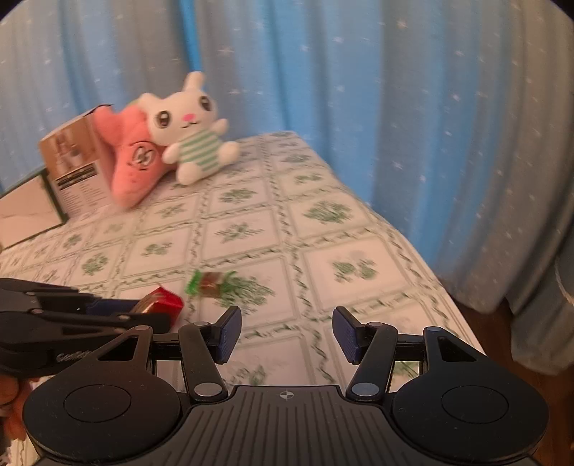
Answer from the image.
the white bunny plush seen at (190, 125) depth from viewpoint:
36.9 cm.
distance from pixel (217, 350) to the cardboard box seen at (75, 168):
49.8 cm.
real distance the pink carrot plush seen at (136, 161) to the white bunny plush seen at (190, 125):
11.9 cm.
the pink carrot plush seen at (136, 161) depth value:
39.4 cm.
Euclidean the green-patterned cloth seen at (251, 229)–pixel (247, 110):
39.1 cm.
depth reading for the cardboard box seen at (75, 168):
37.0 cm.
